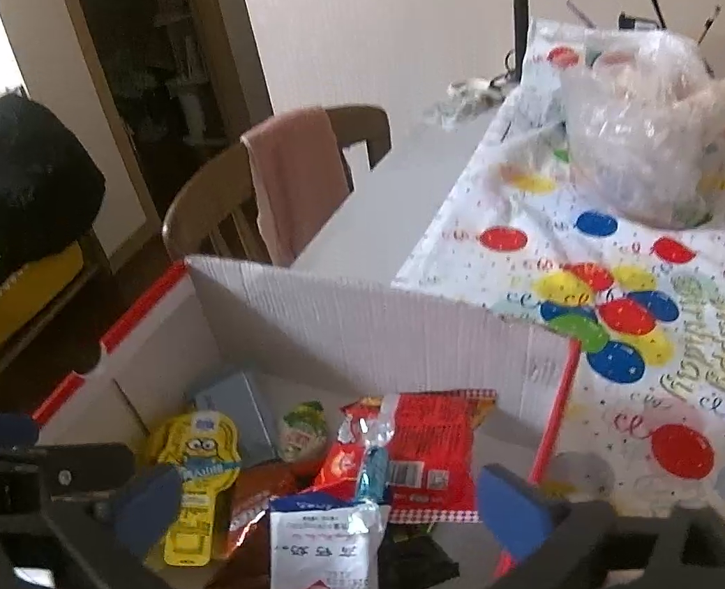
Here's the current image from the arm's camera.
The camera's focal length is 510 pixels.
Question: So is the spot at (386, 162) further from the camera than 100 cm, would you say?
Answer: Nope.

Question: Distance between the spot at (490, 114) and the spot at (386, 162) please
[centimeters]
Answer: 22.5

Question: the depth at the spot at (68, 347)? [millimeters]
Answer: 1671

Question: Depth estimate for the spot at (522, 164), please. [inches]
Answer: 24.1

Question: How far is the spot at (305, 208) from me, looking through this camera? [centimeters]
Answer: 82.2

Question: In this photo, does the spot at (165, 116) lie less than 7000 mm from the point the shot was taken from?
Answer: Yep.

